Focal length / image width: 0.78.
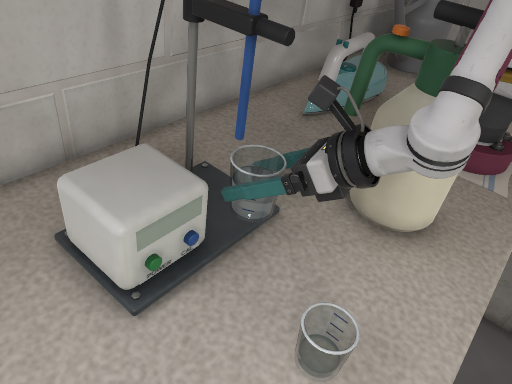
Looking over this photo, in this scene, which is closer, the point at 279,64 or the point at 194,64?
the point at 194,64

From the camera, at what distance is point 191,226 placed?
1.537ft

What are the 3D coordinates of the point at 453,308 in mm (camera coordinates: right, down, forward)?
(244, 144, 499)

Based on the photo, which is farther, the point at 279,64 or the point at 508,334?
the point at 508,334

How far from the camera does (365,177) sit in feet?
1.416

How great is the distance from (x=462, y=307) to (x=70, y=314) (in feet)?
1.507

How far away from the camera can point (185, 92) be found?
76.9 centimetres

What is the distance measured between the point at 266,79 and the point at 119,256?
2.178 ft

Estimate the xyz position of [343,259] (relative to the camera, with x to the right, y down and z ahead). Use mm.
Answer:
(117, 91, 542)

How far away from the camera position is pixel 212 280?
0.485 m

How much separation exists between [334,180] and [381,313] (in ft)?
0.573

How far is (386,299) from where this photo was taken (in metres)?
0.497

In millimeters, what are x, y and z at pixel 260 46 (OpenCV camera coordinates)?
(10, -316, 878)

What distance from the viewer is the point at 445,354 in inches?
17.56

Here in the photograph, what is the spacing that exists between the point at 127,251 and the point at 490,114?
2.212 ft

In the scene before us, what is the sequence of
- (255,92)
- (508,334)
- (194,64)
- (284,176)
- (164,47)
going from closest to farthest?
(284,176) < (194,64) < (164,47) < (255,92) < (508,334)

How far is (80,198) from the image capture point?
1.354 feet

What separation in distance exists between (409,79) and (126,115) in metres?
0.816

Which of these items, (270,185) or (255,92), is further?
(255,92)

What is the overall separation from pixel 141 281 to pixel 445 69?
0.432 m

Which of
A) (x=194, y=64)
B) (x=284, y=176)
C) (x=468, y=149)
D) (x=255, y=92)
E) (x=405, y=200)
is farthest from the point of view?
(x=255, y=92)

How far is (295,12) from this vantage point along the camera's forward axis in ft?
3.009

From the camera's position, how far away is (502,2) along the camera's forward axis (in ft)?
1.188
